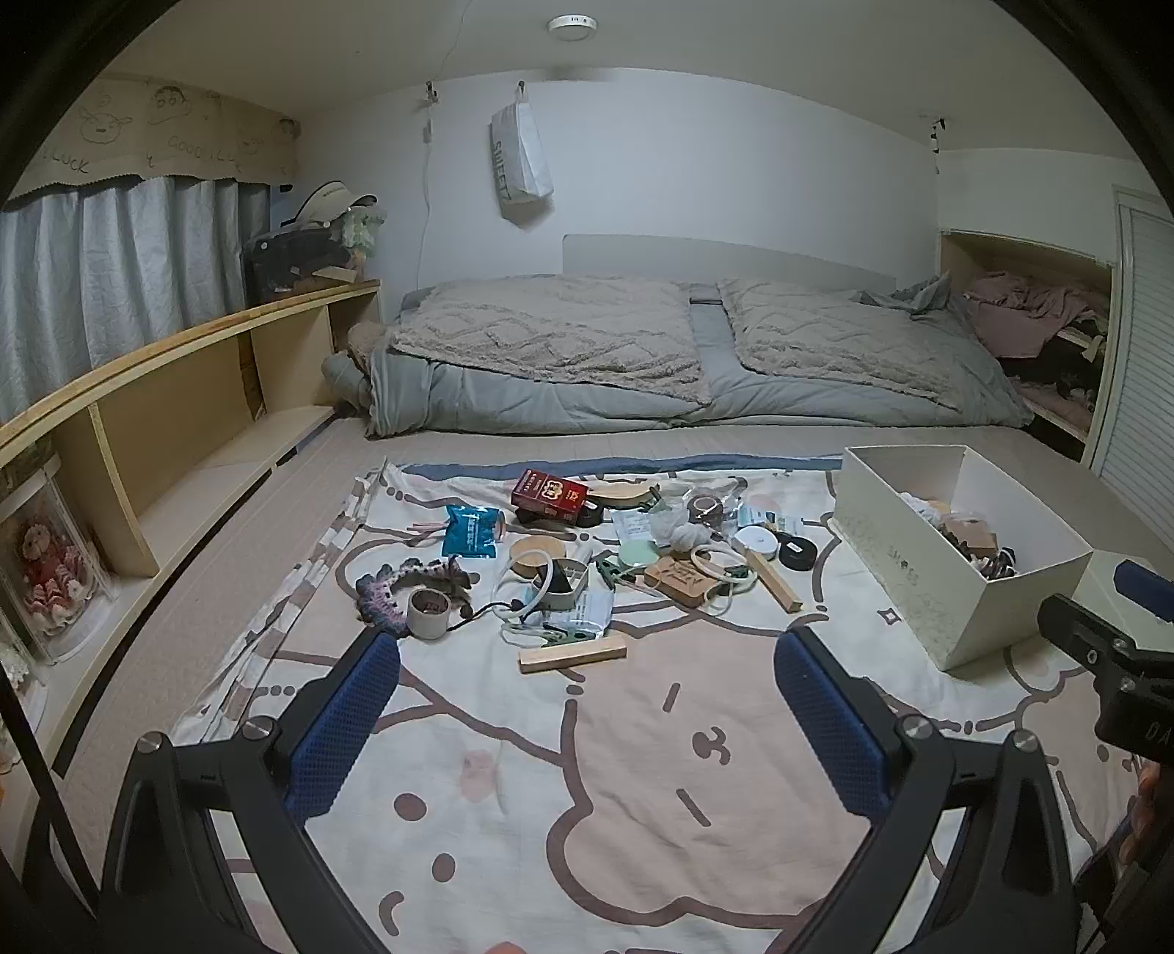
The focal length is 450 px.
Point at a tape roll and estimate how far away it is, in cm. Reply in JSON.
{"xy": [430, 607], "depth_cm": 43.9}
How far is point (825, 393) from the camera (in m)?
0.93
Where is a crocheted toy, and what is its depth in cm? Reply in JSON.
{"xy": [376, 601], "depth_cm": 41.5}
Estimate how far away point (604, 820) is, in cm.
25.1
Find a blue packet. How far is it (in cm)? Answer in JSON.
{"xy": [470, 534], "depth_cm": 53.4}
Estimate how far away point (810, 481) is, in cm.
64.2
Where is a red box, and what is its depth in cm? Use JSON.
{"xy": [548, 494], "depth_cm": 57.9}
